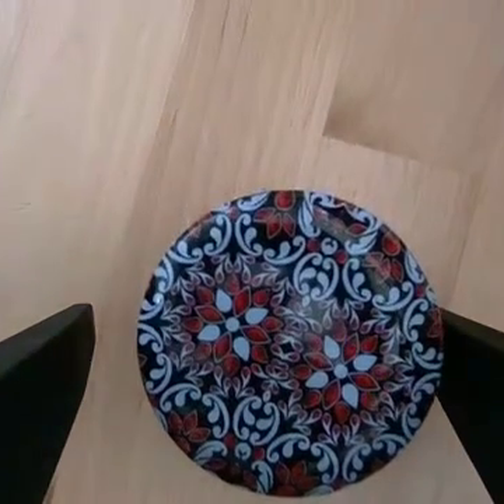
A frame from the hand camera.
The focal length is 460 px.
To aim the arm at the patterned puck @ column 291, row 322, jog it zero centimetres right and one centimetre up.
